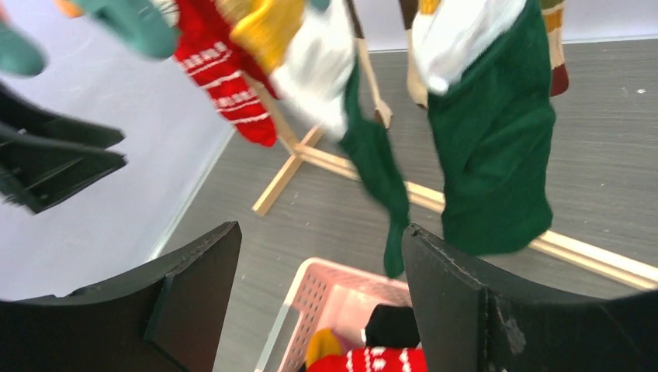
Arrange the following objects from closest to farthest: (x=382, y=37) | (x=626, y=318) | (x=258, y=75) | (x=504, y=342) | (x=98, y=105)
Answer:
1. (x=626, y=318)
2. (x=504, y=342)
3. (x=258, y=75)
4. (x=98, y=105)
5. (x=382, y=37)

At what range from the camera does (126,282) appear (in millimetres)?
81

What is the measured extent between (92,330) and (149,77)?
737 millimetres

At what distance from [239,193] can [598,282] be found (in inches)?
22.25

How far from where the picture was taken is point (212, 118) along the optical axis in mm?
818

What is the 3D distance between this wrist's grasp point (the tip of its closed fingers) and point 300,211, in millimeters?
433

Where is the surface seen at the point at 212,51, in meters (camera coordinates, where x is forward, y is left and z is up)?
(0.398, 0.133, 0.166)

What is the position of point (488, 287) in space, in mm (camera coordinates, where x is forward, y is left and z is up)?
(75, -37, -22)

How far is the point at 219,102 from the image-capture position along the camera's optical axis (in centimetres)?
46.4

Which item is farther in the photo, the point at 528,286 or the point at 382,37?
the point at 382,37

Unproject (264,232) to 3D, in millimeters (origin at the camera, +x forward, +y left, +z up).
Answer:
(588, 106, -73)

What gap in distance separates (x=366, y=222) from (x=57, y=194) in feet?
1.248

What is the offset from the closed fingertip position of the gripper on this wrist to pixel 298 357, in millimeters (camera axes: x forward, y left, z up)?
(281, 31, -198)

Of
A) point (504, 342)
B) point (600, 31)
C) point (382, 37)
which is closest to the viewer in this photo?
point (504, 342)

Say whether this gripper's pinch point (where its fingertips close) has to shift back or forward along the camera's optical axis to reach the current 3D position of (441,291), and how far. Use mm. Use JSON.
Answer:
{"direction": "back", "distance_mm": 49}

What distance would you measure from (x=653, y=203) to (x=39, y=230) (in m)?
0.891

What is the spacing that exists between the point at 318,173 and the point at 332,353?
306 mm

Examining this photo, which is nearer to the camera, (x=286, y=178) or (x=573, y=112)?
(x=573, y=112)

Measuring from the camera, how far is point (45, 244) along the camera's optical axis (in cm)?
57.7

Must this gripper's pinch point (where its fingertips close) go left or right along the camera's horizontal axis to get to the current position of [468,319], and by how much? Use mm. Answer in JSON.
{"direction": "right", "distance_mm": 38}

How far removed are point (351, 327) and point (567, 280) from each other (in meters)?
0.263

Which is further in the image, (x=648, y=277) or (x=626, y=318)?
(x=648, y=277)

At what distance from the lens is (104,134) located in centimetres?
37.6

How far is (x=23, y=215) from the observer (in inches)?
21.43

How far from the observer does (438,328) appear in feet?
0.341

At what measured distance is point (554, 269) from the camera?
39.2 cm

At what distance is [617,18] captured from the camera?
509mm
